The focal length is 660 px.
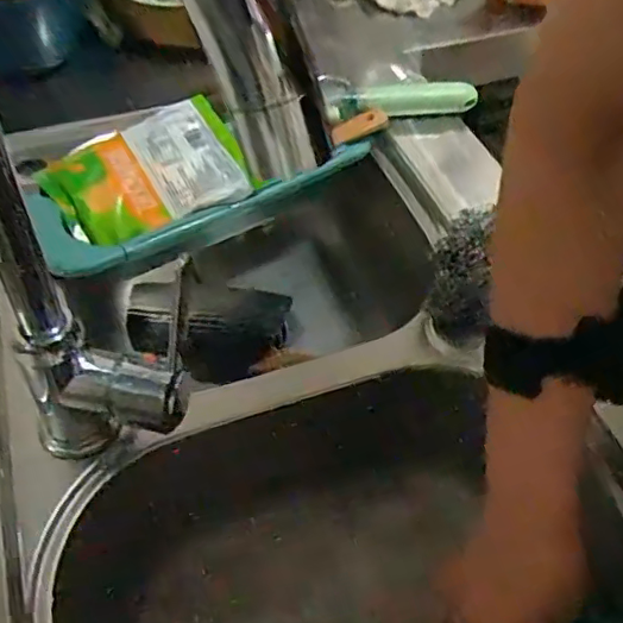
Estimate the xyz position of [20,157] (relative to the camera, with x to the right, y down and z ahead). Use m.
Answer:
(-0.280, -0.148, 0.638)

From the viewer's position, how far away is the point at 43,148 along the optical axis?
640 millimetres

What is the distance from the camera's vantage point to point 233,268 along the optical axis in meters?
0.619

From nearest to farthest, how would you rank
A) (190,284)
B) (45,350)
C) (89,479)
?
(45,350)
(89,479)
(190,284)

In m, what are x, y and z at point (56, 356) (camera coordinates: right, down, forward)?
(-0.140, 0.025, 0.364)

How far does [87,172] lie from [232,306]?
0.178 metres

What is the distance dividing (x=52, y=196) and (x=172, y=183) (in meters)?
0.107

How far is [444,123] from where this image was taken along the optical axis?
657 millimetres

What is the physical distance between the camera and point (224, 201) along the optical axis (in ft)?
1.872

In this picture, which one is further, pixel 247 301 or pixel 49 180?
pixel 247 301

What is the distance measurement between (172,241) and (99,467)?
221mm

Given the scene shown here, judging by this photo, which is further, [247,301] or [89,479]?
[247,301]

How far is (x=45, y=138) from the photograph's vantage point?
63.6 cm

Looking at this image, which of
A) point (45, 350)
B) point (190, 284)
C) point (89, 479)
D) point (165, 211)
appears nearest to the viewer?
point (45, 350)

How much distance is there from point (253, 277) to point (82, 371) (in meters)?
0.267

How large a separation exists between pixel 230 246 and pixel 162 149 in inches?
4.06

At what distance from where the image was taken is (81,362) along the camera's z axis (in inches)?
15.19

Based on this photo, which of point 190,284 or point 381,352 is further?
point 190,284

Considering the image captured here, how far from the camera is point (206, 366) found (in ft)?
2.155

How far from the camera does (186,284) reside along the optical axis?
61.3 centimetres

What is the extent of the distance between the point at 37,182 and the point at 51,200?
0.93 inches

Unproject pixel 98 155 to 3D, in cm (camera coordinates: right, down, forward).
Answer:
(-18.4, -13.5, 57.2)

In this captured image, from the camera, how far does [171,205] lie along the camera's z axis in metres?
0.555
